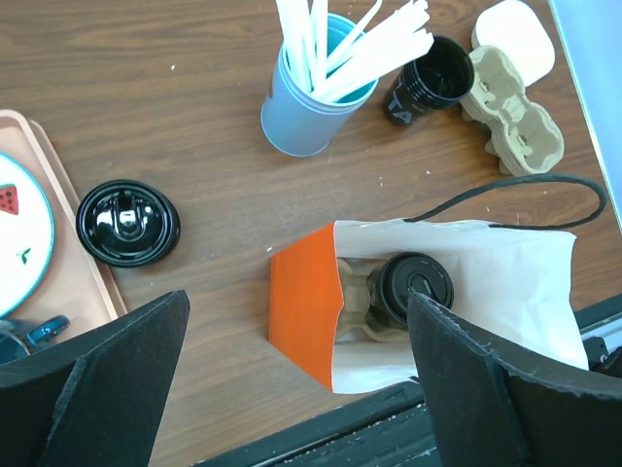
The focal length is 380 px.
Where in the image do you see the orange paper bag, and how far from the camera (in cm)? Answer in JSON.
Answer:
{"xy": [303, 311], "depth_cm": 31.5}

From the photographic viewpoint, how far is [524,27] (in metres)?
0.649

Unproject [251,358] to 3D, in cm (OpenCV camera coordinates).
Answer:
(-8.4, 15.5, 48.2)

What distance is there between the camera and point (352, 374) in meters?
0.273

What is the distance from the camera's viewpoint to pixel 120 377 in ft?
0.315

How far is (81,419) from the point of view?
80mm

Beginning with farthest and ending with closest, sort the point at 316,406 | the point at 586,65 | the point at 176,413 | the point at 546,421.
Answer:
the point at 586,65 > the point at 316,406 > the point at 176,413 > the point at 546,421

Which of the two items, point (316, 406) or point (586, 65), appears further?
point (586, 65)

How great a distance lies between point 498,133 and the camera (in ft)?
1.888

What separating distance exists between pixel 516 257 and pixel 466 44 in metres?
0.469

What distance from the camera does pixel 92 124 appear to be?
465mm

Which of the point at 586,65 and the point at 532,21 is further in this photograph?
the point at 586,65

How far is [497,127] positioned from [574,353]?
1.258 feet

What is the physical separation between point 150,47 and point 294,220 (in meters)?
0.299

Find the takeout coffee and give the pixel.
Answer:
(409,285)

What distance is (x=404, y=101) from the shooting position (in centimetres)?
51.7

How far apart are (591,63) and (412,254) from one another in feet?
2.087

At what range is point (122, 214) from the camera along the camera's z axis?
1.273 ft

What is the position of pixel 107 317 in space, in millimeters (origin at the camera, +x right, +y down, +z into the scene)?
(-238, 92, 425)
